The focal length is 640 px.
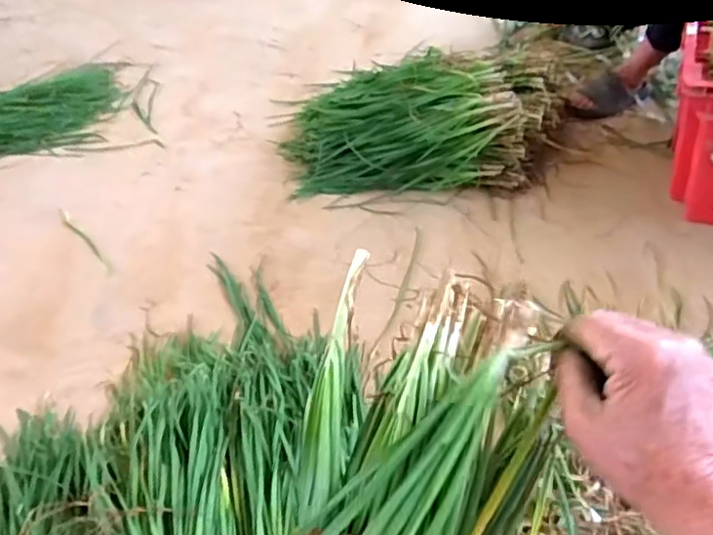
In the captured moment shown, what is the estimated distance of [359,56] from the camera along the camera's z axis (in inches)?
84.23

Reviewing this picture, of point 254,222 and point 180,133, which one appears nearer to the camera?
point 254,222

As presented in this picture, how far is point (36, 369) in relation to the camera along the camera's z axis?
1.217 metres

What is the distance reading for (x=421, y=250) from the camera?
1.294 m

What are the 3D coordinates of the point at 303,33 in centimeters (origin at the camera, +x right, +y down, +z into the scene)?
(-19.2, -86.0, 234.9)

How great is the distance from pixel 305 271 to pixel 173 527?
590 millimetres

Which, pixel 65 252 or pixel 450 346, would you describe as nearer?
pixel 450 346

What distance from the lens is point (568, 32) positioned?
200.0 cm

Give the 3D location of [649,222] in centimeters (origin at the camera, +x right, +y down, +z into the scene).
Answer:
(61.3, -9.5, 130.4)

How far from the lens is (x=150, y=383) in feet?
3.555

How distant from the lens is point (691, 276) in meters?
1.175

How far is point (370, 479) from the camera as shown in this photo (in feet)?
1.182

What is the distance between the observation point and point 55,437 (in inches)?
42.80

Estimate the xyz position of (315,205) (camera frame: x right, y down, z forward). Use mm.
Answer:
(-94, -144, 1477)

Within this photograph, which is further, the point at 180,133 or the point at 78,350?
the point at 180,133

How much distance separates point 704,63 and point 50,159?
1.629 m

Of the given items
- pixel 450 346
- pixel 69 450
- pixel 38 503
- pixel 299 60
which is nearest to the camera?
pixel 450 346

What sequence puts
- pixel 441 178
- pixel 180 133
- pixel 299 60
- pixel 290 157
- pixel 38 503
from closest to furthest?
pixel 38 503 → pixel 441 178 → pixel 290 157 → pixel 180 133 → pixel 299 60

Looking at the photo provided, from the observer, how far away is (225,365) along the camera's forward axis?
1.088 m

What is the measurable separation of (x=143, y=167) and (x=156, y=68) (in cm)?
61.3

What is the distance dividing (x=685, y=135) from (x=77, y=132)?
1.621 metres

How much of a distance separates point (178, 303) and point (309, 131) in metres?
0.574

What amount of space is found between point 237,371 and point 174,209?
24.47 inches
